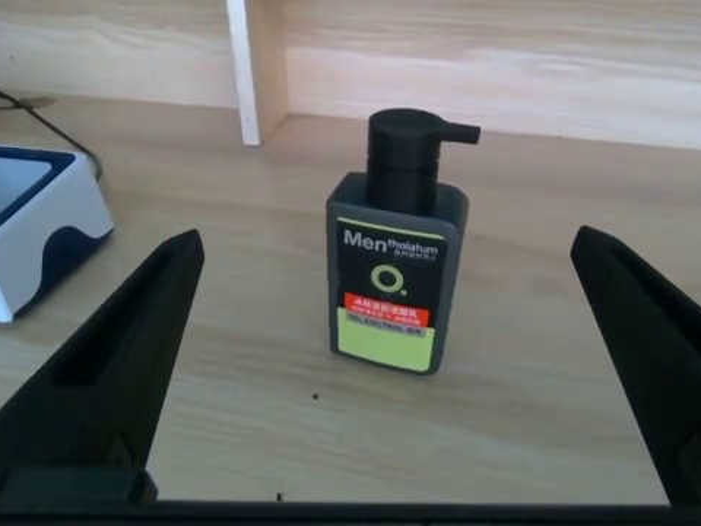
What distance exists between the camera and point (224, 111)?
1.949 feet

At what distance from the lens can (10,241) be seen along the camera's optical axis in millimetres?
297

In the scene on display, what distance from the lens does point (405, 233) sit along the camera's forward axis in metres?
0.216

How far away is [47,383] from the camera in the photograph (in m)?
0.076

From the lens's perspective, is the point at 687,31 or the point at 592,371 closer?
the point at 592,371

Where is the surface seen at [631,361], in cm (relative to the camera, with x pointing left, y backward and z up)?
(-5.9, -9.8, -2.1)

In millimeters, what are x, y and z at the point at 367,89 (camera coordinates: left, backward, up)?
(-21, -553, 201)

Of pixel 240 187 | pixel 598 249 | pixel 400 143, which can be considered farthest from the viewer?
pixel 240 187

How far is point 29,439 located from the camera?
2.63 inches

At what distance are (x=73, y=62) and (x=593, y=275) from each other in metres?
0.719

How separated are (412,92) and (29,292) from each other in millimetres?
419

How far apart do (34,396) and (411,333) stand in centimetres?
19.5

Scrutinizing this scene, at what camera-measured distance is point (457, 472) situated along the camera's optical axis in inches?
9.07

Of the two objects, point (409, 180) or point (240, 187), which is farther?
point (240, 187)

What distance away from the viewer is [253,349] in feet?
0.939

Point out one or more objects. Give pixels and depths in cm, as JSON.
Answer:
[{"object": "printed green-and-red label", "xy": [389, 298], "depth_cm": 24.1}]

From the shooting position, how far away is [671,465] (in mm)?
84

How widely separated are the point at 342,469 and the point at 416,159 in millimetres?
151
